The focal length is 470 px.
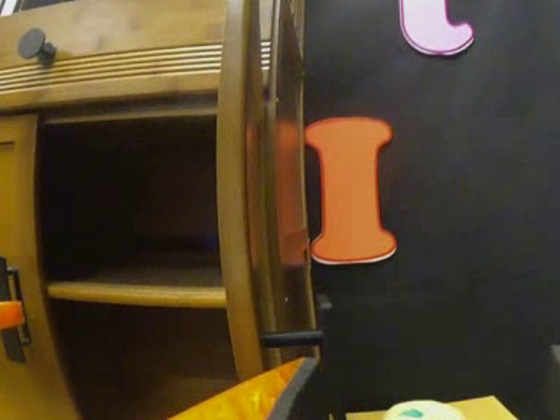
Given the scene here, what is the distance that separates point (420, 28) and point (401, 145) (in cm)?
31.2

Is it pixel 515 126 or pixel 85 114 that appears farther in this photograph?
pixel 515 126

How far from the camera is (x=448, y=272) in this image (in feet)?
3.008

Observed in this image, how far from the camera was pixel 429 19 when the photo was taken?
92.2 centimetres

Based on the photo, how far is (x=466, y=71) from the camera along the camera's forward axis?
0.910m

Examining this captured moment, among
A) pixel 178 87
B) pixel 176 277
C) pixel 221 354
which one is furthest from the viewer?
pixel 221 354

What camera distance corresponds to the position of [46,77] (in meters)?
0.505

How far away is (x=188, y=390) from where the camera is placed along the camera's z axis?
0.865 metres

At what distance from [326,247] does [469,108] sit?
0.455 m

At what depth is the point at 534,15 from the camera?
2.911 ft

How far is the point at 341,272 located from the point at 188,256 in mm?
313

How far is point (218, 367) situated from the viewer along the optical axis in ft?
2.859

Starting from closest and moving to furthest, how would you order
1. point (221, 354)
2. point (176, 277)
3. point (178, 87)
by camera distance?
point (178, 87), point (176, 277), point (221, 354)

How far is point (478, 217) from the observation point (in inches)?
35.60

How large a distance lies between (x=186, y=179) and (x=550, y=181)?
0.765 m

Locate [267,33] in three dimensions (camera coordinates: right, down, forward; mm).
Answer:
(-23, -218, 484)

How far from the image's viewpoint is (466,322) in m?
0.911

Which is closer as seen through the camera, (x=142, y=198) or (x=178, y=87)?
(x=178, y=87)

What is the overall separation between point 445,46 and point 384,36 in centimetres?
14.0

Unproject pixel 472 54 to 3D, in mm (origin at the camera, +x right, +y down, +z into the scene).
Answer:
(417, -397, 909)

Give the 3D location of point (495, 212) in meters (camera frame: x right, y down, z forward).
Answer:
(0.450, 0.013, 0.897)

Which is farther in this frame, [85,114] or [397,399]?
[397,399]

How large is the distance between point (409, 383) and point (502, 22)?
975 mm
